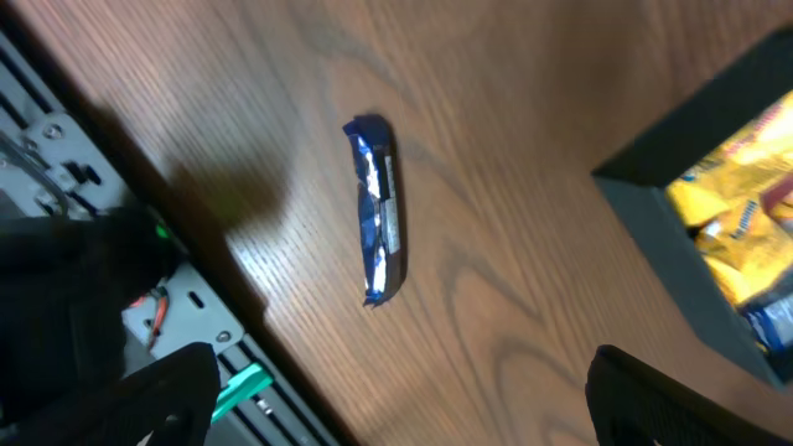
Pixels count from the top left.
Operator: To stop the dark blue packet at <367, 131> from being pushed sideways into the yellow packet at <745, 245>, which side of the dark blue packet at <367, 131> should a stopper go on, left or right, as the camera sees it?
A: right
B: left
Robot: A
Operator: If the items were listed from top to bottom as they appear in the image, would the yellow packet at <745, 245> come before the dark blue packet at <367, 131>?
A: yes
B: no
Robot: B
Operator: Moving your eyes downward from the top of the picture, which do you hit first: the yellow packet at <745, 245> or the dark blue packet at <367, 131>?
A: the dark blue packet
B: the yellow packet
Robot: A
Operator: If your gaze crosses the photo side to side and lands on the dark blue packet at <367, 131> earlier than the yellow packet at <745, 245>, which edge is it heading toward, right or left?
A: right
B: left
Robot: A
